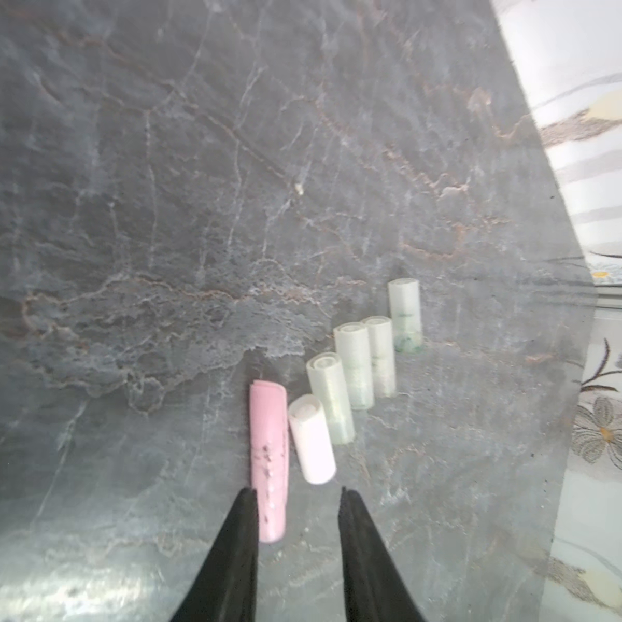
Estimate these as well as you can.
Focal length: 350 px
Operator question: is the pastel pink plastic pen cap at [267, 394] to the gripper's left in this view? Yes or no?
yes
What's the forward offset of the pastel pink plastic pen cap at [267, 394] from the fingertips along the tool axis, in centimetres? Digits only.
4.0
